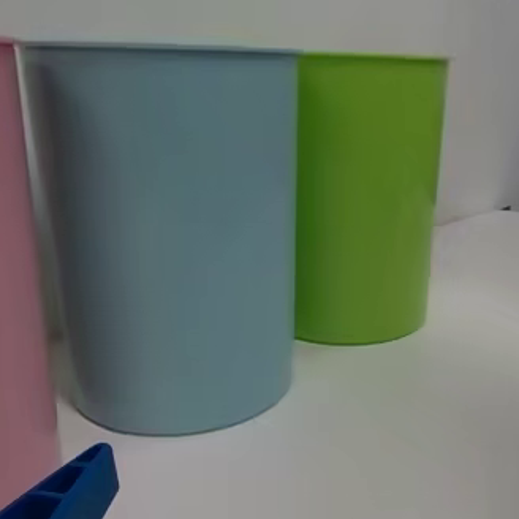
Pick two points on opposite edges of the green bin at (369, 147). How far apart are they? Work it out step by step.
True size ~ 21.6 cm
Opposite edges: (360, 341), (373, 55)
Apparent size = sqrt((373 - 360)**2 + (341 - 55)**2) = 286 px
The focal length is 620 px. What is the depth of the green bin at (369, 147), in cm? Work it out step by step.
Depth = focal length * true size / apparent size = 620 * 21.6 / 286 = 46.8 cm
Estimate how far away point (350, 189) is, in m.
0.456
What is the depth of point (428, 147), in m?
0.479
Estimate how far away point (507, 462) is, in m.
0.354
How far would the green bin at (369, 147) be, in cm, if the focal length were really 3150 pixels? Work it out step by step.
Depth = focal length * true size / apparent size = 3150 * 21.6 / 286 = 237.9 cm
